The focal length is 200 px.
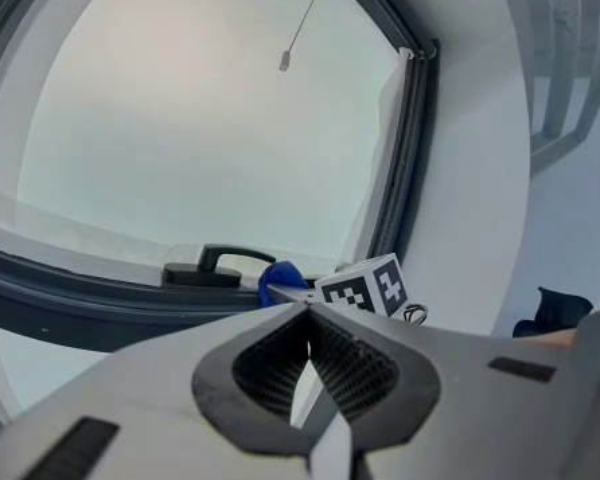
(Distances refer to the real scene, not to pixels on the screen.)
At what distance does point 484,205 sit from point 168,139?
612mm

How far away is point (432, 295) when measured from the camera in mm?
433

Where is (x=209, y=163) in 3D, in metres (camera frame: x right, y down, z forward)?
(-0.136, -0.110, 0.273)

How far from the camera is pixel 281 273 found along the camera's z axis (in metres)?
0.32

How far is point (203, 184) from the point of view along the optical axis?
28.0 centimetres

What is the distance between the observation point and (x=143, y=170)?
22.6 centimetres

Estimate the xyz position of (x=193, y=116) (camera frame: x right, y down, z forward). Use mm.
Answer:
(-156, -170, 236)

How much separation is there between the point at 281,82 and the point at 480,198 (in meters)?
0.49

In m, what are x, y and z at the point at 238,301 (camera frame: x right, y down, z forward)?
(-0.093, 0.096, 0.308)

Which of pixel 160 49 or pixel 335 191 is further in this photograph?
pixel 335 191

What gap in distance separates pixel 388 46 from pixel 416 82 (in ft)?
0.45

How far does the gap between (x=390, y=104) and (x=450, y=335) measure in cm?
58.3

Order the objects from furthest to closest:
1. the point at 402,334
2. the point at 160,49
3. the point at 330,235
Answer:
the point at 330,235 → the point at 160,49 → the point at 402,334

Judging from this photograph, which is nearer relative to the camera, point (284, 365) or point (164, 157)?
point (284, 365)

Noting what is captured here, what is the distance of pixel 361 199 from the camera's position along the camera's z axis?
0.48m

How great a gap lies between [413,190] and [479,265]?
0.793 ft

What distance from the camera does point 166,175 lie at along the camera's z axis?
246mm

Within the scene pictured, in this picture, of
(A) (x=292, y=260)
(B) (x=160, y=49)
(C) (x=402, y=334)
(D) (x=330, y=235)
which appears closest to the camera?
(C) (x=402, y=334)

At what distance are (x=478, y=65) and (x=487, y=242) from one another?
50.2 centimetres

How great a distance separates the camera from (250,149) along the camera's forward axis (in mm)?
301

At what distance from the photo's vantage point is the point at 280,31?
0.24 metres

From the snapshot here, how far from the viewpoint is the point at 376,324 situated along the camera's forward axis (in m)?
0.09
